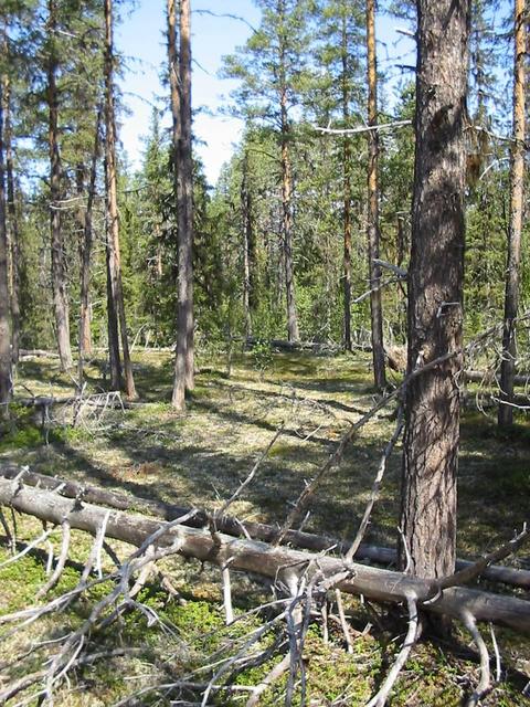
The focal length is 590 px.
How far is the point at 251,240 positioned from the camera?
133 ft

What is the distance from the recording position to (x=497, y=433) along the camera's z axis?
1255 centimetres

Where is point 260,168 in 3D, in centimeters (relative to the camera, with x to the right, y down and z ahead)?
(-37, -1359, 4369)

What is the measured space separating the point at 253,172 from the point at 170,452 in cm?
3005

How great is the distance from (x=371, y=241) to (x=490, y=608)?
1313 centimetres

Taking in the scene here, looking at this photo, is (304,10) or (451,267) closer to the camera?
(451,267)

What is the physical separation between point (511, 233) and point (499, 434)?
414 centimetres

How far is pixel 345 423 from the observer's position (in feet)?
48.5

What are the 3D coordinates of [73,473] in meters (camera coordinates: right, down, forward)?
(-3.68, 2.30, 11.41)

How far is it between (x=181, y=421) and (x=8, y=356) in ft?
14.9

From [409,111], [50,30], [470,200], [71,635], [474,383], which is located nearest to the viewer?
[71,635]

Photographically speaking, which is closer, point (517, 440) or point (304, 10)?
point (517, 440)

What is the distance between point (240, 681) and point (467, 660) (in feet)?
6.57

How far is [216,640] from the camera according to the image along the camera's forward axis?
18.9ft

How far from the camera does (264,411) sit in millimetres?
16359

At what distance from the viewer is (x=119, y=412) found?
1627 cm

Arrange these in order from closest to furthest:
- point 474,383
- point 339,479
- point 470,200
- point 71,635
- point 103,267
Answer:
point 71,635 < point 339,479 < point 470,200 < point 474,383 < point 103,267

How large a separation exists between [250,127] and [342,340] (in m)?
11.6

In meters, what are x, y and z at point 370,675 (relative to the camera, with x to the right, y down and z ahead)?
(0.91, 2.79, 5.14)

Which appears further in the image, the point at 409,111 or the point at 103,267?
the point at 103,267

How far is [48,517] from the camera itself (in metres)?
7.37

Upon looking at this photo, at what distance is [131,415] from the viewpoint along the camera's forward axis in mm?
15984

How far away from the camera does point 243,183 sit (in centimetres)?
3850
